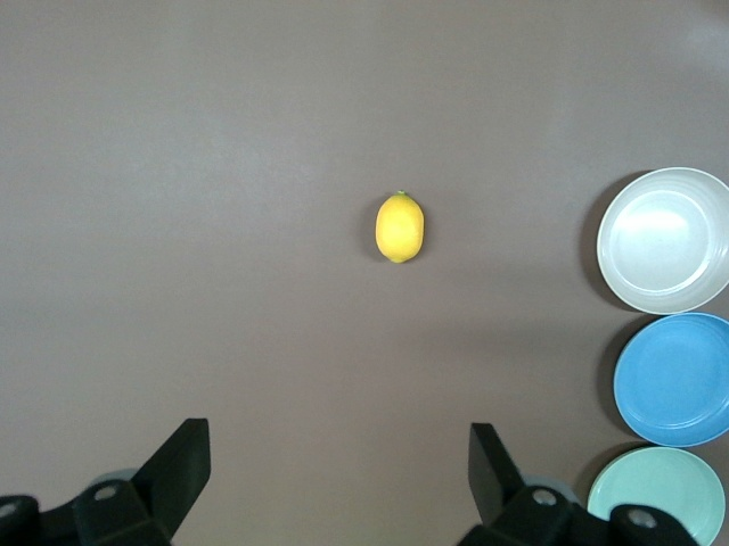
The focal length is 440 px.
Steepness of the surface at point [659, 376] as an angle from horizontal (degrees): 1
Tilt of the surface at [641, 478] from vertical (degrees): 89
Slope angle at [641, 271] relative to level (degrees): 2
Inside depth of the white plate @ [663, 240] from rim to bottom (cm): 1.3
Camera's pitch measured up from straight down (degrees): 7
